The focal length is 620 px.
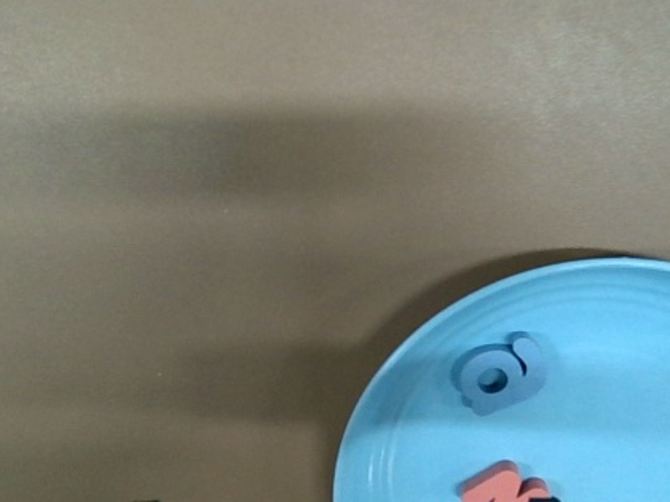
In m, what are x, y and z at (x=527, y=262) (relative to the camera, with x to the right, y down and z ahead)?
(0.070, 0.004, 0.221)

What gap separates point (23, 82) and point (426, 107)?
0.492 feet

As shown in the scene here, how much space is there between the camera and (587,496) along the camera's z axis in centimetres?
23.2

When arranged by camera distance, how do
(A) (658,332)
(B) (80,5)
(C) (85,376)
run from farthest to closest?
(C) (85,376) → (B) (80,5) → (A) (658,332)

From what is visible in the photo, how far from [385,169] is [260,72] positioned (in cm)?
5.6

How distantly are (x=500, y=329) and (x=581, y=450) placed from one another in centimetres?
6.1

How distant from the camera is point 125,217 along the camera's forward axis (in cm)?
24.6

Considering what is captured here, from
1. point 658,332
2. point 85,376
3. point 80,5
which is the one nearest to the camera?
point 658,332

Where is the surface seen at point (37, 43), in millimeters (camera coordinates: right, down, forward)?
(-108, -75, 238)

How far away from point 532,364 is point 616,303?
0.121 ft

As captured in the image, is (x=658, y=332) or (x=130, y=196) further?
(x=130, y=196)

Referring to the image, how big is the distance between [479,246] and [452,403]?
6.2 centimetres

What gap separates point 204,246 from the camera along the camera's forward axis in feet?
0.796

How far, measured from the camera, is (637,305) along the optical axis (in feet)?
0.683

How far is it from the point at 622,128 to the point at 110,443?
24.0 cm

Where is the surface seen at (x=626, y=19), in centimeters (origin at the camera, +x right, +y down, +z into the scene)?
(9.6, -7.7, 19.9)

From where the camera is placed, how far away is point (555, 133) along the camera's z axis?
8.29 inches

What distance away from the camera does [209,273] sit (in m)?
0.245

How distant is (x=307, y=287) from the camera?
23.9cm

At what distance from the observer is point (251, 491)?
26.3cm

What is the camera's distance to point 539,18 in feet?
0.670

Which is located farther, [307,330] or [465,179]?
[307,330]

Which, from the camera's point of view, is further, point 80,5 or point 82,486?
point 82,486
